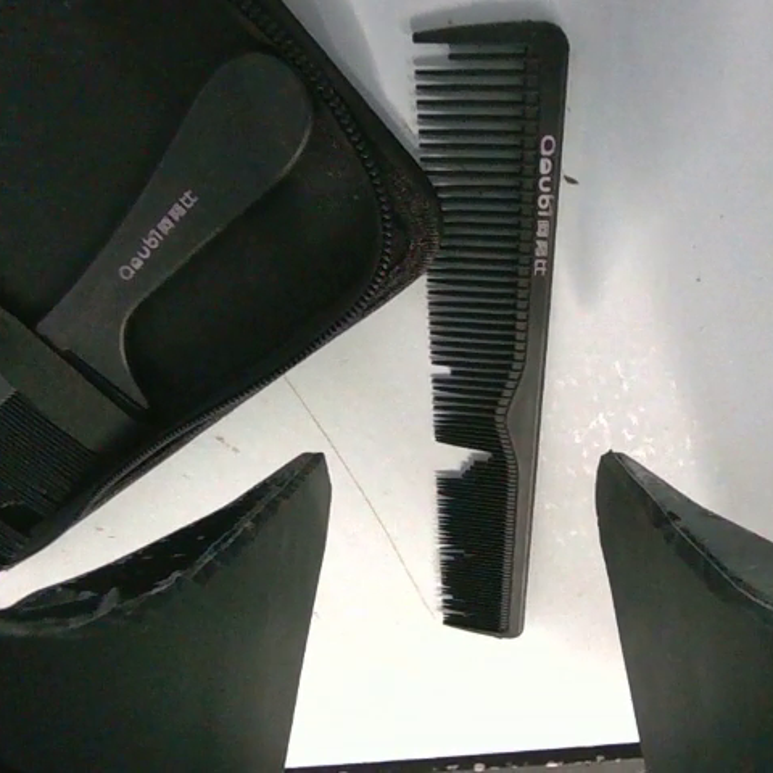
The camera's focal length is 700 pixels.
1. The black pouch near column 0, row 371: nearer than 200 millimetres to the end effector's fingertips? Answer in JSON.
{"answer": true}
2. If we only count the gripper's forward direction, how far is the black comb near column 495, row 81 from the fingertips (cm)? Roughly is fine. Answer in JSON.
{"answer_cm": 5}
